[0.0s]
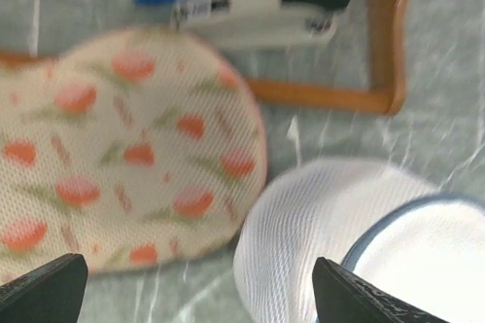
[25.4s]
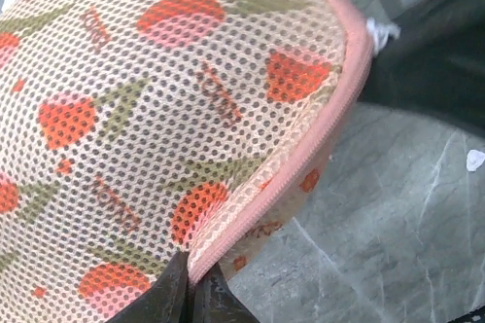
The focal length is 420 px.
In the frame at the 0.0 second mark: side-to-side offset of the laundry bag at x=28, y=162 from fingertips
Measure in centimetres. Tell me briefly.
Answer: 12.0 centimetres left, roughly.
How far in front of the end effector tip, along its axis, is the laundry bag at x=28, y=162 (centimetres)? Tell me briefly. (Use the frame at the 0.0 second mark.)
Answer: I'd say 12.0 centimetres.
